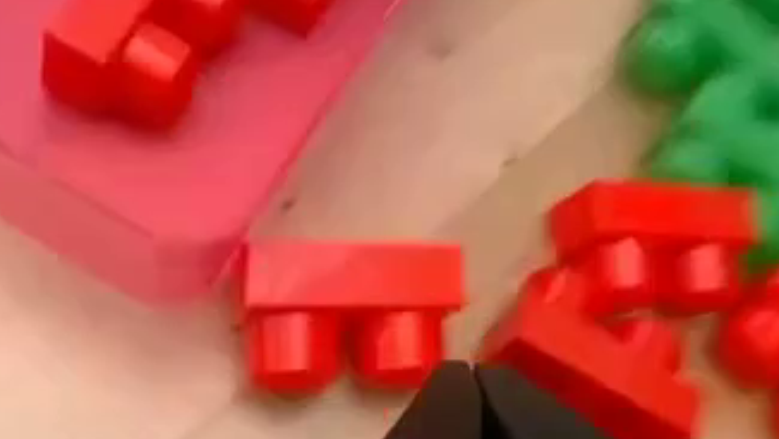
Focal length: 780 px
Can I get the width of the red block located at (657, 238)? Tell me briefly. Close to 4.1 centimetres.
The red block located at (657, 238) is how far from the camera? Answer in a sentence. It's 25.3 centimetres away.
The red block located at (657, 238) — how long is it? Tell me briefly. Best guess, 6.7 centimetres.
